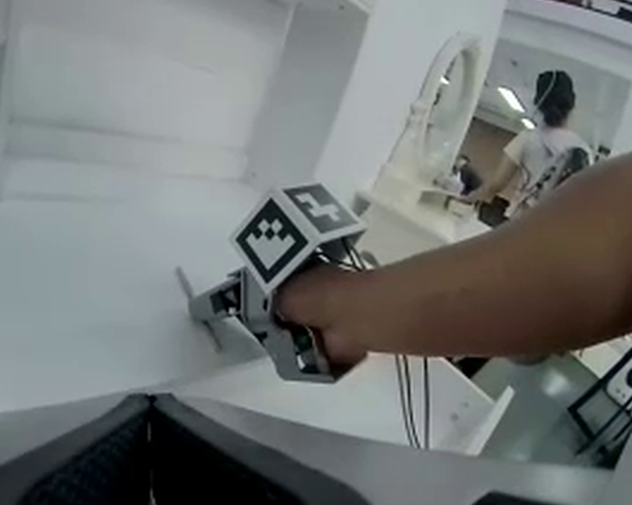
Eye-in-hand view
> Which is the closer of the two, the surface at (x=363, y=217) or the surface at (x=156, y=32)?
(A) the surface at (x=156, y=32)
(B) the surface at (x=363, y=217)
(A) the surface at (x=156, y=32)
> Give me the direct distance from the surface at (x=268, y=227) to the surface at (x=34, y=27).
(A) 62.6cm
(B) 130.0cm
(A) 62.6cm
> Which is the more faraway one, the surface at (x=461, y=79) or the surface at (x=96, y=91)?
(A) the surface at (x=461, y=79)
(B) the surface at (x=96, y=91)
(A) the surface at (x=461, y=79)
